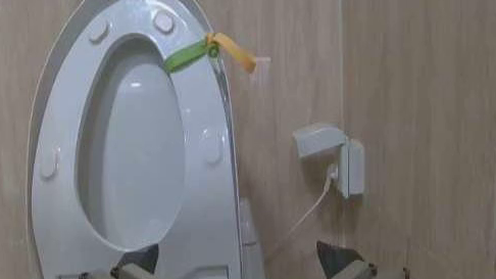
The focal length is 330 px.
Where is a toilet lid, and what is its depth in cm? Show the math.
Pixel: (132, 152)
Endpoints: (29, 136), (230, 127)
Size in the image = sqrt((230 - 29)^2 + (136 - 127)^2) = 201 px
True size ≈ 37.0 cm
Distance = focal length * true size / size in the image = 330 * 37.0 / 201 = 60.7 cm
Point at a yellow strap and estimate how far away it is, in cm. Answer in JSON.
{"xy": [215, 37], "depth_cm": 58.0}
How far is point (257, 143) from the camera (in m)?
0.930
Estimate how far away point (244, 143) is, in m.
0.932
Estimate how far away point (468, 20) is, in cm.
41.3
